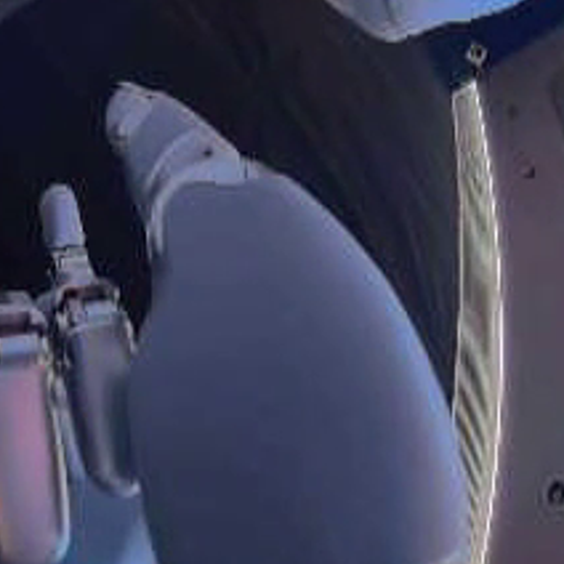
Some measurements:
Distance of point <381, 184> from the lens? around 4.6 ft
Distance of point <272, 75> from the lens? around 3.5 ft
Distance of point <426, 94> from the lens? around 6.8 ft
